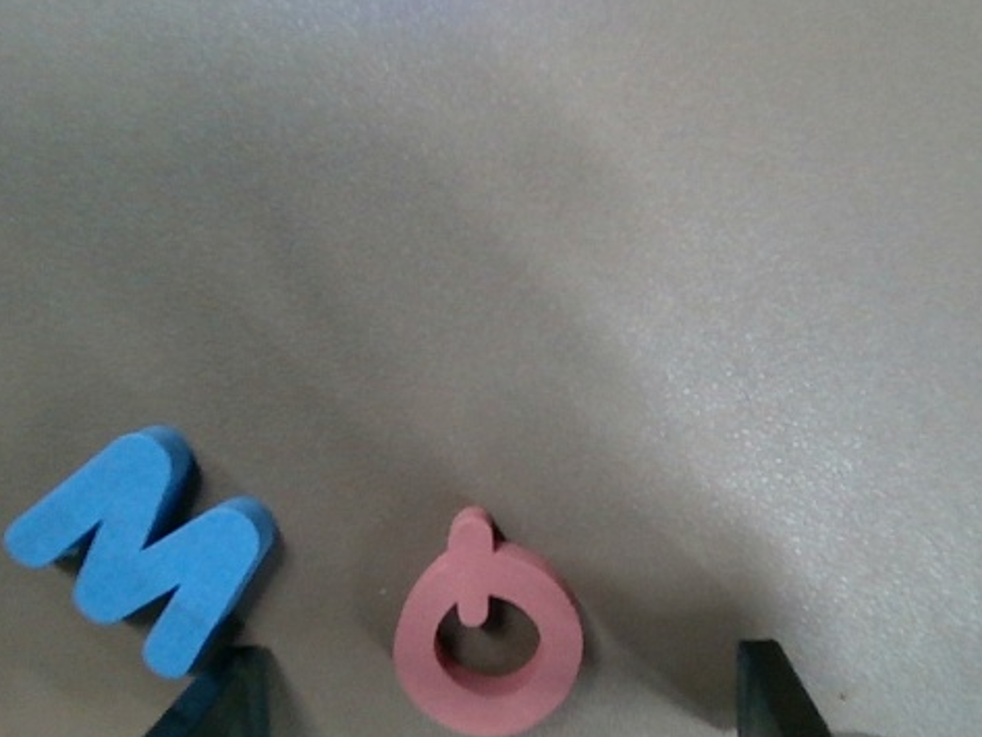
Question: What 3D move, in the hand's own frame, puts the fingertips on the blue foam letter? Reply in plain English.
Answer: My fingers reach the blue foam letter once I move 6.4 cm to the left, 3.9 cm up and 2.3 cm back.

